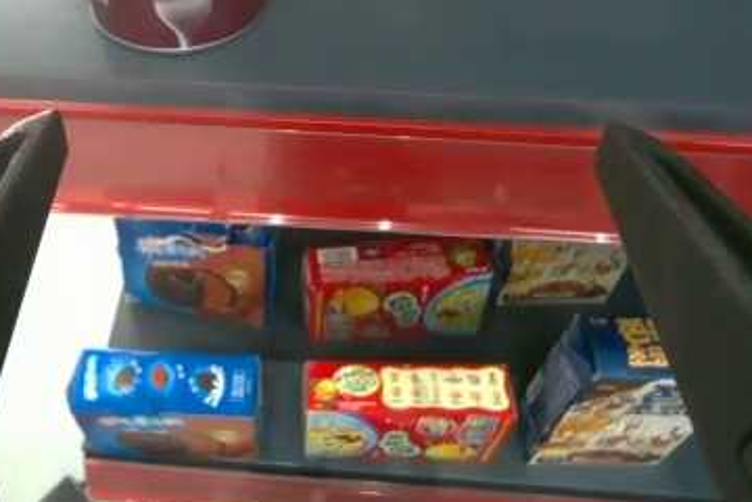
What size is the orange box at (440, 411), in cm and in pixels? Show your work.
True size ≈ 14.5 cm
Opposite edges: (305, 409), (514, 413)
Size in pixels = sqrt((514 - 305)^2 + (413 - 409)^2) = 209 px
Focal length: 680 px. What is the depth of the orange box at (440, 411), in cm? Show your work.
Distance from the camera = focal length * true size / size in pixels = 680 * 14.5 / 209 = 47.2 cm
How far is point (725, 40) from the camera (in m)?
0.238
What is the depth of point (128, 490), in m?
0.539
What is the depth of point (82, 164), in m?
0.233
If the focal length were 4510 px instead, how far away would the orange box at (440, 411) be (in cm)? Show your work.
Distance from the camera = focal length * true size / size in pixels = 4510 * 14.5 / 209 = 312.9 cm
